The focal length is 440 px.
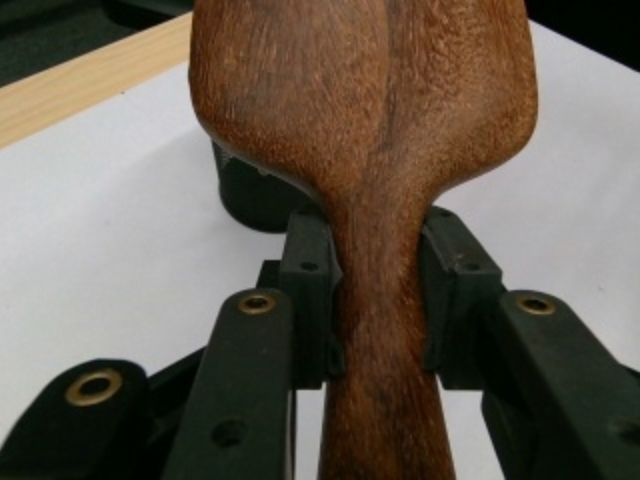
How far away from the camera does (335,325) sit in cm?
9.0

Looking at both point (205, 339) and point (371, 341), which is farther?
point (205, 339)

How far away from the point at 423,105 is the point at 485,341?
0.055 meters

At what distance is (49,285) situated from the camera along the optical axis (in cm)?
26.6

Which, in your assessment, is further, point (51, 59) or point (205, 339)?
point (51, 59)

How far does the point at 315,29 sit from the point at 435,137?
0.122 feet

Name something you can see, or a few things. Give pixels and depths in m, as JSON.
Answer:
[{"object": "brush", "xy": [379, 291], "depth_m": 0.091}]

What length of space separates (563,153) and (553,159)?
14 mm

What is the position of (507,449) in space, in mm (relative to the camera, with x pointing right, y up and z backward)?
(31, -34, -69)

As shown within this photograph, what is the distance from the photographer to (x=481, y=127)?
0.102m

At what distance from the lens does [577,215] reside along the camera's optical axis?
0.318 meters

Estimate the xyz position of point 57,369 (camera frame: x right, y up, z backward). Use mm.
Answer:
(-141, -70, -239)

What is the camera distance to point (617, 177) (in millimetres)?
344

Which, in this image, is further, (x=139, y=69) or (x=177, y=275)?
(x=139, y=69)

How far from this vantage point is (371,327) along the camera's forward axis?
0.290 ft

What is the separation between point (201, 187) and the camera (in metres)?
0.316

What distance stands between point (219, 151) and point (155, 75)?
208 mm

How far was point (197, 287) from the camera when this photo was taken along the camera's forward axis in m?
0.271
